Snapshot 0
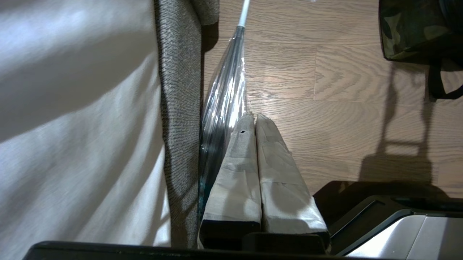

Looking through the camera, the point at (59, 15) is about 0.104 m away.
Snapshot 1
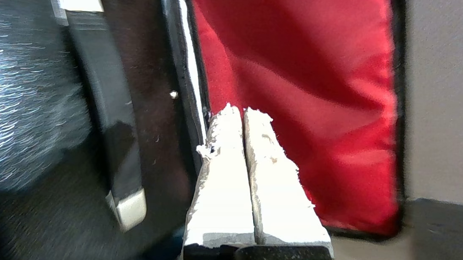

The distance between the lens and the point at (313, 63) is 0.252 m.
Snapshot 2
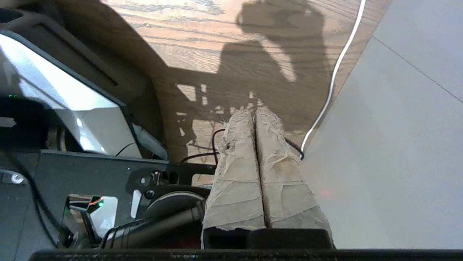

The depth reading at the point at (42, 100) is 0.330 m.
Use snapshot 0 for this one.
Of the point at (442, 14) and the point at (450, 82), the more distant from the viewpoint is the point at (450, 82).
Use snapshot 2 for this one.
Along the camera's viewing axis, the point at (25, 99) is 0.326 m out.
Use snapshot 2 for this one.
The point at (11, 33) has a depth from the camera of 0.266 m.
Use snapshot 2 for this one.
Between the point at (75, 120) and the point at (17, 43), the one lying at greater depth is the point at (75, 120).
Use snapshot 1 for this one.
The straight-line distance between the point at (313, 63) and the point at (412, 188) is 0.189 m.
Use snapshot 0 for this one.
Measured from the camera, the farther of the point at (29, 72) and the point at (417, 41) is the point at (417, 41).
